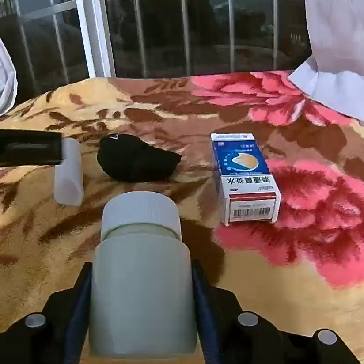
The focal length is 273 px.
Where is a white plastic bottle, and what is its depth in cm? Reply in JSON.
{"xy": [141, 272], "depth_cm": 9.6}
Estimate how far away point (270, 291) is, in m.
0.182
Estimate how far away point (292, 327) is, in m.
0.155
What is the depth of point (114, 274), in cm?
9.7
